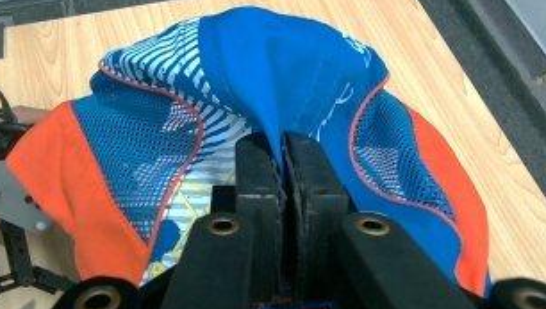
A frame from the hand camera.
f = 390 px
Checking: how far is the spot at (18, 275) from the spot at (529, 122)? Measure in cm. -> The distance is about 147.1 cm.
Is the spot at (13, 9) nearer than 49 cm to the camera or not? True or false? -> False
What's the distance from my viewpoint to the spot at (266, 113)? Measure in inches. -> Looks like 4.0 in.
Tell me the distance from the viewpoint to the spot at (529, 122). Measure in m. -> Looks like 1.321 m.
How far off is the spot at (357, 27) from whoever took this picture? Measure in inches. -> The camera is 19.6 in from the spot at (357, 27).
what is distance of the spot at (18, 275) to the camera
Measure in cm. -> Its depth is about 27.1 cm.
